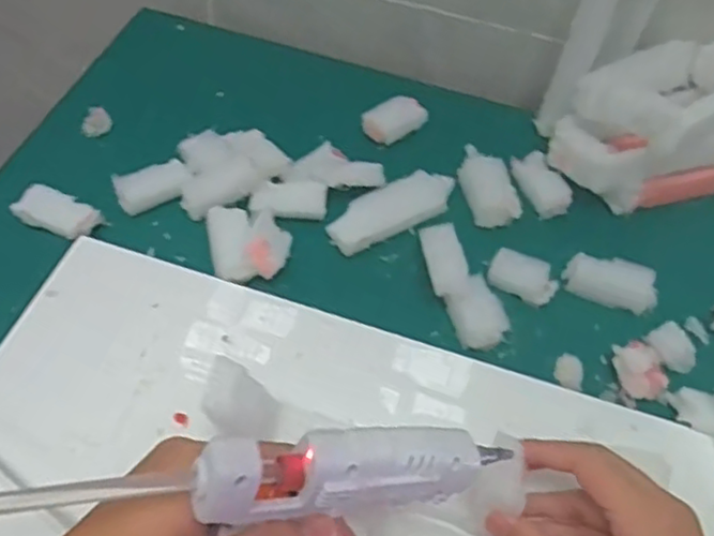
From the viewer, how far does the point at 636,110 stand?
51.3cm

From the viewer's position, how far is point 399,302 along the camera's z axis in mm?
494

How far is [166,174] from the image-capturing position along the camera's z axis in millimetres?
523

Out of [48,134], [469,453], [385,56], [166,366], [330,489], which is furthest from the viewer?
[385,56]

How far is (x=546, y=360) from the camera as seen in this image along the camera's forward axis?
47.7 centimetres

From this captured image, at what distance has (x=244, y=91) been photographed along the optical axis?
23.76 inches

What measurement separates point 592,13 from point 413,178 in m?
0.18

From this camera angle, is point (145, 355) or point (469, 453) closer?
point (469, 453)

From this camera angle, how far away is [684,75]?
22.71 inches

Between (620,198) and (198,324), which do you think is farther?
(620,198)

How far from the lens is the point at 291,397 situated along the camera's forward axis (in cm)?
43.1

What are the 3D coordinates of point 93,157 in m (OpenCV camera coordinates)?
(-0.202, -0.085, 0.541)

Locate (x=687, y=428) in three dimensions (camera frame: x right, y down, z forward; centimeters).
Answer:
(20.9, 10.1, 44.6)

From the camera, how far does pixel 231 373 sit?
35.2 cm

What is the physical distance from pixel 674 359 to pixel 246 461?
1.110 feet

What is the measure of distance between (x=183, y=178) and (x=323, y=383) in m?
0.19

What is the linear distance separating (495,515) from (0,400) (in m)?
0.29

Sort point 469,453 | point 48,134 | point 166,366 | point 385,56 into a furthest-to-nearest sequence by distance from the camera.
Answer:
point 385,56 → point 48,134 → point 166,366 → point 469,453

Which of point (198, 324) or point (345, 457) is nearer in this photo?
point (345, 457)

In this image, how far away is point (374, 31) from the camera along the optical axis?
2.126 ft

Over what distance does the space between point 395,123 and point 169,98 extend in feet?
0.62

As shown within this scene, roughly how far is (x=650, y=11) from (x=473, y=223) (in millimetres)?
214

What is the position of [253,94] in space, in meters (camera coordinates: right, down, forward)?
(-0.089, -0.148, 0.603)
